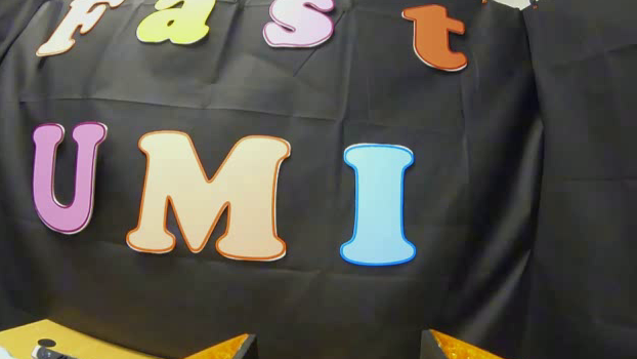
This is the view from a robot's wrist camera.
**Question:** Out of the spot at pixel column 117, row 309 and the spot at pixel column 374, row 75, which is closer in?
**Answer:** the spot at pixel column 117, row 309

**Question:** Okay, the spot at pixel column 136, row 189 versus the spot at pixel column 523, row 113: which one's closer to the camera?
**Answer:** the spot at pixel column 136, row 189

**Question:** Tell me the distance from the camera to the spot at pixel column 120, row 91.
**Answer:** 74.5cm

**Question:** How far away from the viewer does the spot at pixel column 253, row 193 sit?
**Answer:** 74.6cm

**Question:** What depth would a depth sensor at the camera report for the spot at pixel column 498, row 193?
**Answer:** 78.2cm

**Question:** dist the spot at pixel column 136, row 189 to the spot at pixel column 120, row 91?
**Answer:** 31.4cm

